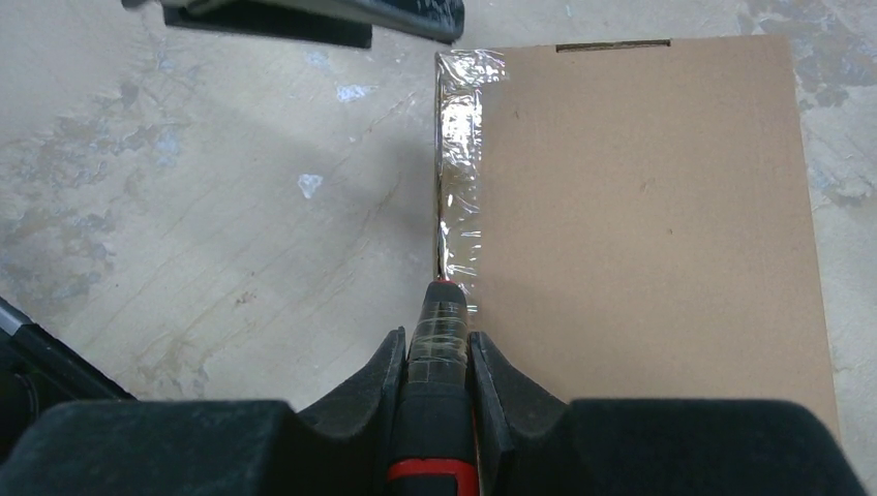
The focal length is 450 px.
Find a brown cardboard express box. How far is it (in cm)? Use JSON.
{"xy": [626, 243], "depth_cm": 22.0}
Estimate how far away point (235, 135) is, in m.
0.311
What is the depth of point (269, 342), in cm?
29.0
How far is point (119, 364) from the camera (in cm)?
29.4
